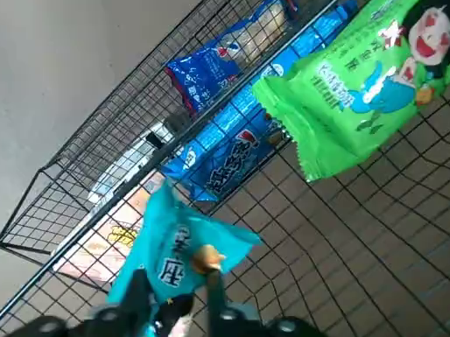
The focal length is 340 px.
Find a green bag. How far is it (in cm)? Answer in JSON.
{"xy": [348, 94], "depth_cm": 12.8}
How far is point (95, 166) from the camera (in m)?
0.54
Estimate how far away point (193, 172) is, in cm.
32.7
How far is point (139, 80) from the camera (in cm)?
50.4
